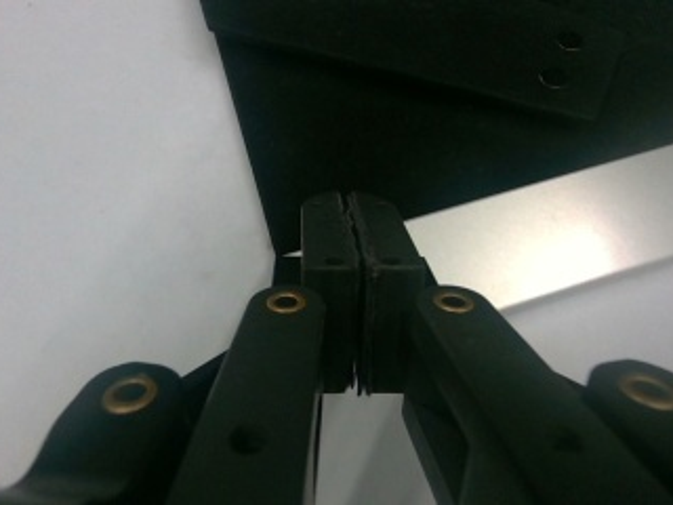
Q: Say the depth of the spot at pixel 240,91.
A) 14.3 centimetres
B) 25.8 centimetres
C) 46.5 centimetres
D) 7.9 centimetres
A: A
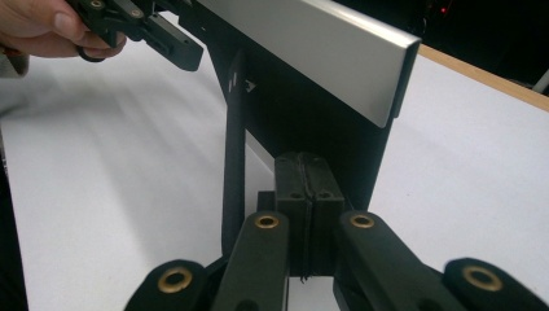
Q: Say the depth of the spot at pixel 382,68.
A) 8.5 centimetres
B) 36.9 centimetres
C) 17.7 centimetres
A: A
